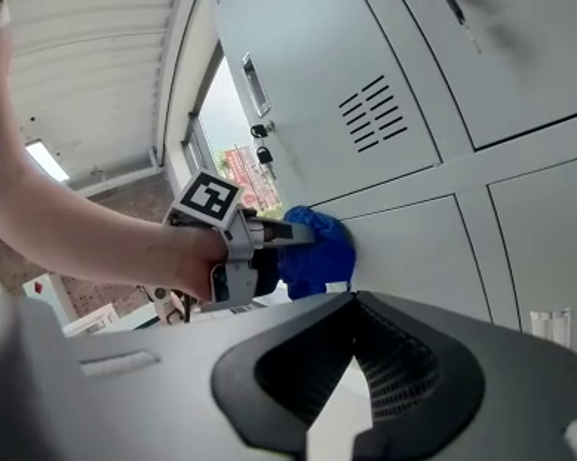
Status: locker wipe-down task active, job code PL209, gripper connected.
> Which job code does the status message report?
The job code is PL209.
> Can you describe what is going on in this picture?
A person's arm works a hand-held gripper that is holding something blue against grey metal lockers, with another black gripper in the foreground.
> Say whether the point at x=340, y=191 sits closer to the lens than the cloth at x=316, y=248 does. (yes/no)
yes
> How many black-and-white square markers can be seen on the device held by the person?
There is one black-and-white square marker.
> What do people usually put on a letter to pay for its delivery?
A postage stamp
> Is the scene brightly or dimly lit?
Brightly lit
> whats closer to the camera the point at x=396, y=260 or the point at x=463, y=82
the point at x=463, y=82
> camera-to-point at x=482, y=312 minus camera-to-point at x=484, y=328?
approx. 0.123 m
> Can you tell how far the point at x=456, y=261 is from the camera?
approx. 0.184 m
